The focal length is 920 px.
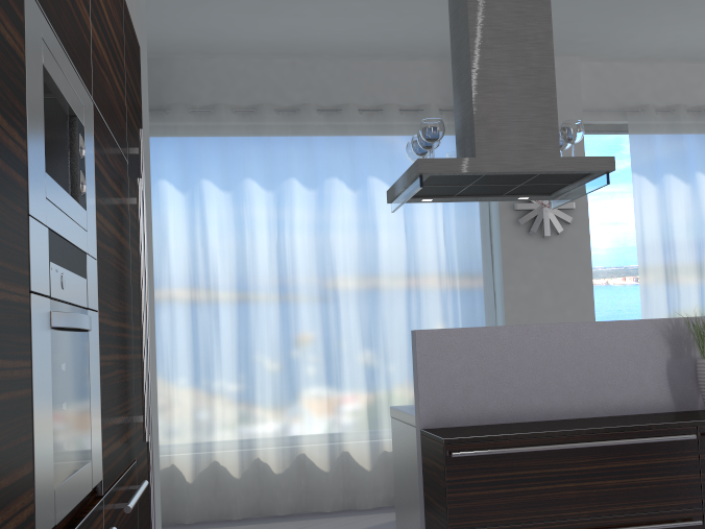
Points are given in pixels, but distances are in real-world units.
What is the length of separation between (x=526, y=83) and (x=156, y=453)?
256cm

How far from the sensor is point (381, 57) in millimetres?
7344

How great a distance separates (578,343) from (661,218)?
11.9 feet

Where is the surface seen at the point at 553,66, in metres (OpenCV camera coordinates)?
(0.97, -0.96, 4.45)

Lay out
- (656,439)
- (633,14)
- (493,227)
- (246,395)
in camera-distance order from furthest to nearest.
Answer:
(493,227)
(246,395)
(633,14)
(656,439)

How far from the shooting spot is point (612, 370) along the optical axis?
4273 millimetres

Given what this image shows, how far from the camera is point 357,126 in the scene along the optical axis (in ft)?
23.7

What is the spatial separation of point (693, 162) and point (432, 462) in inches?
189

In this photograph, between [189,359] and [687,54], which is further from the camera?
[687,54]

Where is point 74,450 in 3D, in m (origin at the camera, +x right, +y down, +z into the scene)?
(-0.57, 0.39, 1.96)

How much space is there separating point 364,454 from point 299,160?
2300 mm

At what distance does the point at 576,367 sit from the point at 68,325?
292 centimetres

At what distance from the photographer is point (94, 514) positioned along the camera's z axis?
85.8 inches

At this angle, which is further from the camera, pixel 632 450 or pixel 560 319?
pixel 560 319

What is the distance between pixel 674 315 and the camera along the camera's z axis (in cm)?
745

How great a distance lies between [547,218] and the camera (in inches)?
285

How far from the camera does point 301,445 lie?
7014mm

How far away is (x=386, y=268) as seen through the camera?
23.6 ft

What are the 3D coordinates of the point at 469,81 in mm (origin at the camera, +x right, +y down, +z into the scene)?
(563, -875, 4422)

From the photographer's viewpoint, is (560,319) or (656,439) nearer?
(656,439)

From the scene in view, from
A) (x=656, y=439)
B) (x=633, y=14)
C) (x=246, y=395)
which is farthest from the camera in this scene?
(x=246, y=395)

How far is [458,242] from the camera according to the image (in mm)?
7313

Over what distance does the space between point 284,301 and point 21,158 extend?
551cm
